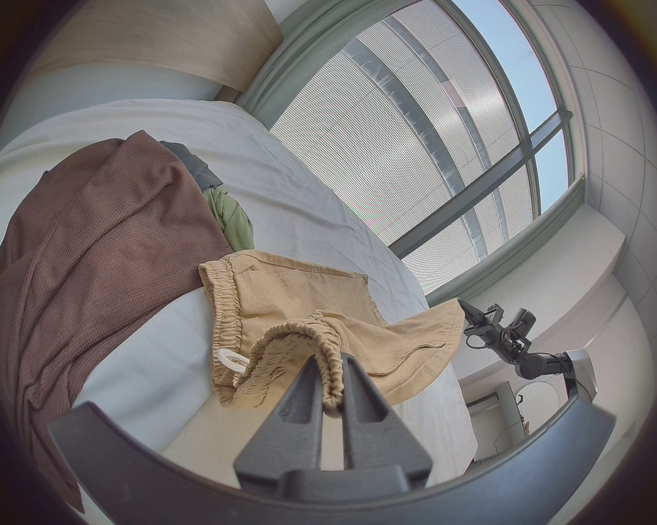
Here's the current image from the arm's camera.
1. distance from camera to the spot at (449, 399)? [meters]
approx. 0.539 meters
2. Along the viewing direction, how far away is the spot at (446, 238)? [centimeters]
approx. 138.6 centimeters
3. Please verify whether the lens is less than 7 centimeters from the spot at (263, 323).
no
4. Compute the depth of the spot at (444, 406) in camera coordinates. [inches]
approx. 18.4 inches
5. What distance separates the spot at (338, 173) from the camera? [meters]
approx. 1.128 meters
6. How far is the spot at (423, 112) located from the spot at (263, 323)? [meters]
approx. 1.437 meters
